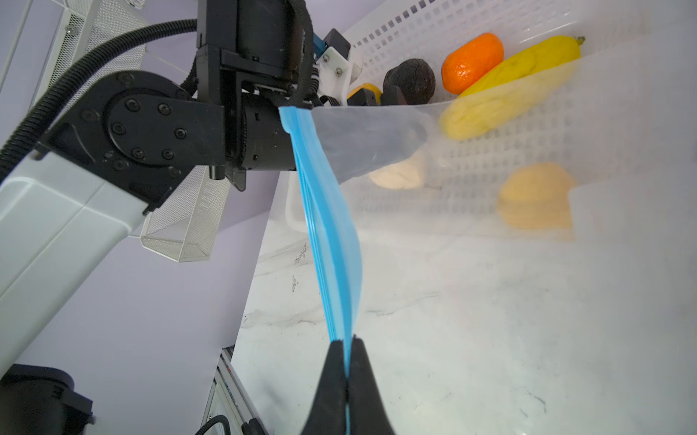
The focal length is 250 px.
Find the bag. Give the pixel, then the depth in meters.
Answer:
(530,322), 0.225 meters

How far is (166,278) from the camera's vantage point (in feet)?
1.75

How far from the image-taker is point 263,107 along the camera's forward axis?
0.557ft

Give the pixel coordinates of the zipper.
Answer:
[331, 242]

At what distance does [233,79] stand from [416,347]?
0.994 feet

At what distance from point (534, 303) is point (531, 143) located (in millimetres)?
143

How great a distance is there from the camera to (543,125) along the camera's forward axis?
0.792 ft

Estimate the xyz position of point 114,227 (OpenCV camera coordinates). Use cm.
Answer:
(-13.7, 0.5, 14.2)

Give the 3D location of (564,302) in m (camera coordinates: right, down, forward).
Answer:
(0.181, 0.066, 0.212)

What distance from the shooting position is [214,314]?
612mm

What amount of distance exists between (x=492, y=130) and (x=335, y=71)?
0.576 feet

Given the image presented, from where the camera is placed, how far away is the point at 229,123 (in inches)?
6.29

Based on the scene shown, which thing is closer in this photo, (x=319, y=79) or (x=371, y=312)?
(x=319, y=79)

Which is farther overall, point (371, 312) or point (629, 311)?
point (371, 312)

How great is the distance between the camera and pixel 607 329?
0.19 m

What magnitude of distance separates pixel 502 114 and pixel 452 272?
0.527 ft

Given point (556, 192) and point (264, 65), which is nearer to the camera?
point (264, 65)

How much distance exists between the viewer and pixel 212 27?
0.464 feet

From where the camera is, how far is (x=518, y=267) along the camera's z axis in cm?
23.9
